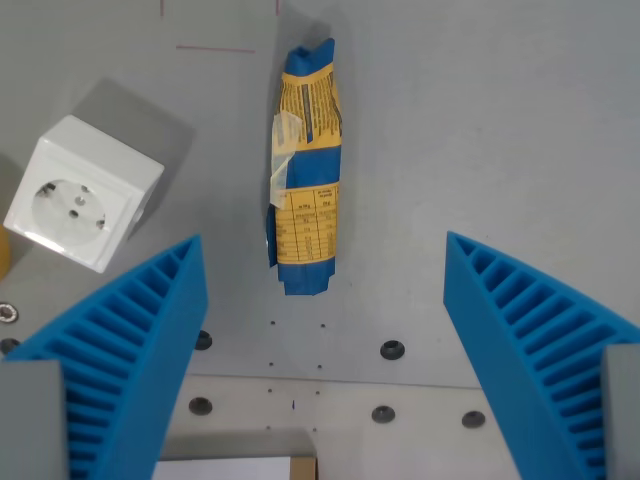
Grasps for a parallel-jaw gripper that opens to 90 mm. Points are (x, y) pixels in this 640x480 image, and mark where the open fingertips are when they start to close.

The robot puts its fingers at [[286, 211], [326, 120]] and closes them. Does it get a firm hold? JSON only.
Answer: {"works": false, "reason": "too_narrow"}

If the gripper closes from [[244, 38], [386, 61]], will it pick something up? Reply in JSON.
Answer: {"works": false, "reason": "off_balance"}

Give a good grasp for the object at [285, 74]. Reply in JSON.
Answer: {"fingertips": [[254, 165], [357, 169]]}

